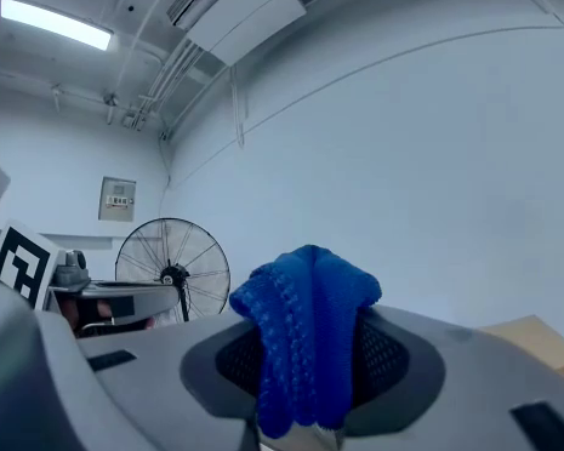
Q1. Which sits in front relative to the camera, the blue cloth at (306, 323) or the spot at pixel (376, 187)?
A) the spot at pixel (376, 187)
B) the blue cloth at (306, 323)
A1. B)

Q2. Determine the distance from the spot at pixel (425, 170) to the blue cloth at (306, 323).
A) 133.6 cm
B) 88.5 cm
A2. B)

Q3. I'm trying to figure out if the spot at pixel (271, 329) or the spot at pixel (425, 170) is closer to the camera. Which?
A) the spot at pixel (271, 329)
B) the spot at pixel (425, 170)
A3. A)

Q4. So is the spot at pixel (335, 182) further from the camera than 49 cm, would you say?
A) No
B) Yes
A4. B)

Q5. Verify: the spot at pixel (275, 80) has smaller depth from the camera than the spot at pixel (380, 218).
A) No
B) Yes
A5. A)

Q6. In this picture, how far from the camera is the spot at pixel (380, 68)?
A) 38.4 cm
B) 76.7 cm
C) 19.3 cm
A6. B)

Q7. In three-dimensional space, how far apart are the spot at pixel (335, 182) and the spot at pixel (275, 80)?
A) 46.4 cm
B) 72.6 cm
C) 113.5 cm
A7. C)

